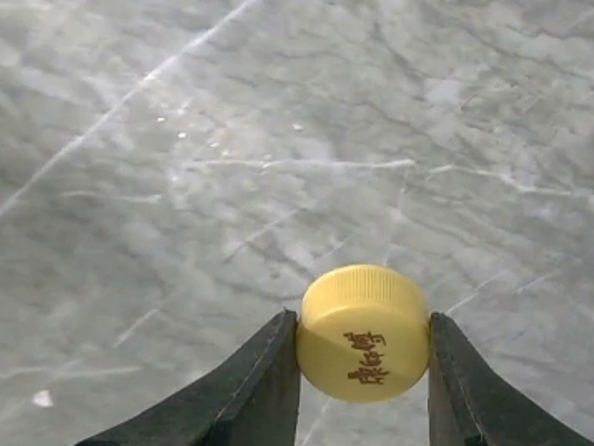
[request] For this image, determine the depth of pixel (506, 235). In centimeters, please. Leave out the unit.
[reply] 24.4
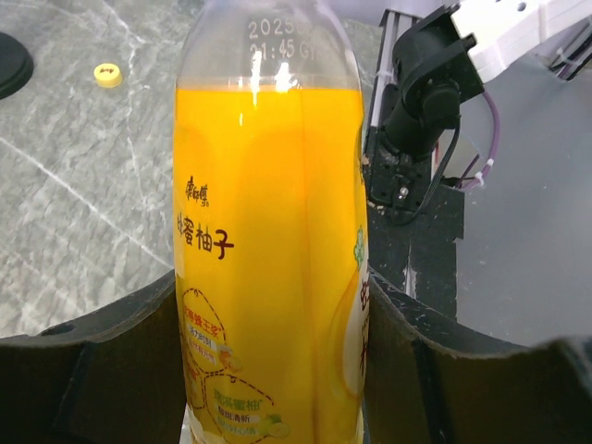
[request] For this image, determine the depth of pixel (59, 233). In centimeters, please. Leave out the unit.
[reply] 34.1
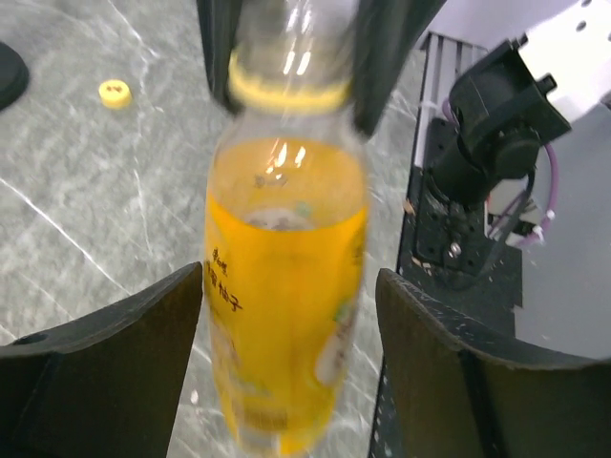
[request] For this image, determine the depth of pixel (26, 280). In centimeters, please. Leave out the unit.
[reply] 28.9
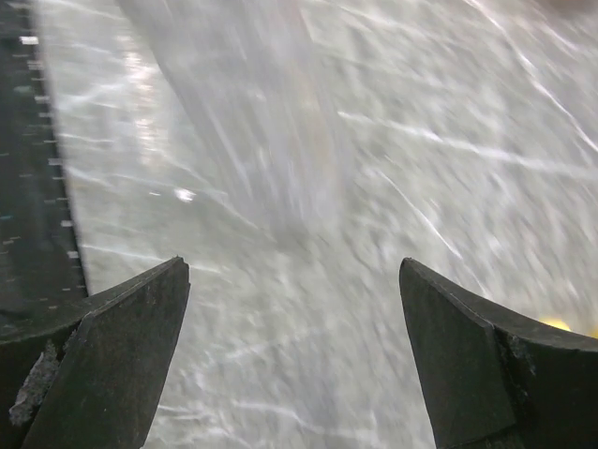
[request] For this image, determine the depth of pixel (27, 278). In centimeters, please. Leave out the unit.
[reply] 24.1
